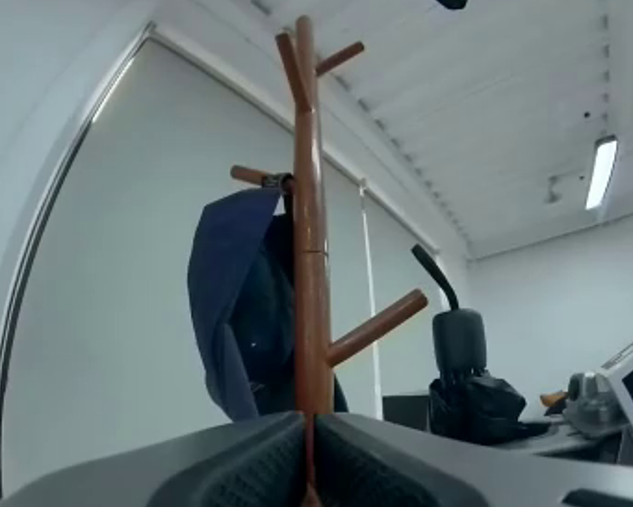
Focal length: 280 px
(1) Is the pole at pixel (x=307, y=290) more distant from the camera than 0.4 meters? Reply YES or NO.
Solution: NO
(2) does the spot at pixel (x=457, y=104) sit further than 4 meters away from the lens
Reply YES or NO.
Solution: NO
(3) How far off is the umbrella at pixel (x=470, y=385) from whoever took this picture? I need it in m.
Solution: 0.17 meters
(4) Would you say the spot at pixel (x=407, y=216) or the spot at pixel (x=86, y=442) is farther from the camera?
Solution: The spot at pixel (x=407, y=216)
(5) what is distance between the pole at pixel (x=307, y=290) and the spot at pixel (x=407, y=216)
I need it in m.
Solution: 2.81 meters
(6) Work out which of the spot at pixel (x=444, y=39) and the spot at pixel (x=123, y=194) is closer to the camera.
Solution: The spot at pixel (x=123, y=194)
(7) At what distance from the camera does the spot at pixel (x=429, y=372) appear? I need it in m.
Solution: 2.57 meters
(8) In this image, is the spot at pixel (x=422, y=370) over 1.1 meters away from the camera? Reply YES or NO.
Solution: YES
